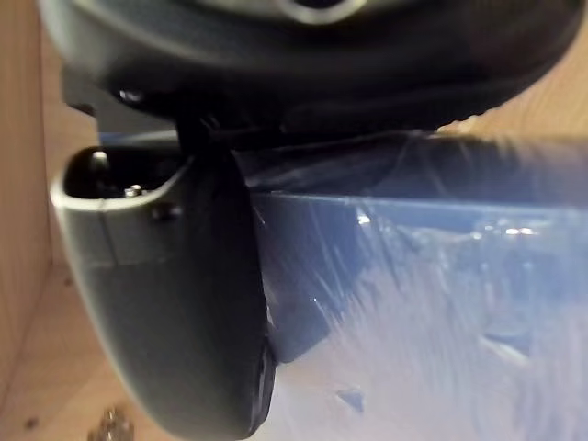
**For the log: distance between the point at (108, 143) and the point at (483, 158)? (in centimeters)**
7.5 cm

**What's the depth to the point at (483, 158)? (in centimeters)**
6.1 cm

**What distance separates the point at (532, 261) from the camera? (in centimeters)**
5.1 cm

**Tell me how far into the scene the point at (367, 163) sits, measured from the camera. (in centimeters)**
6.8 cm

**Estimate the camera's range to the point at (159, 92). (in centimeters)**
4.7 cm

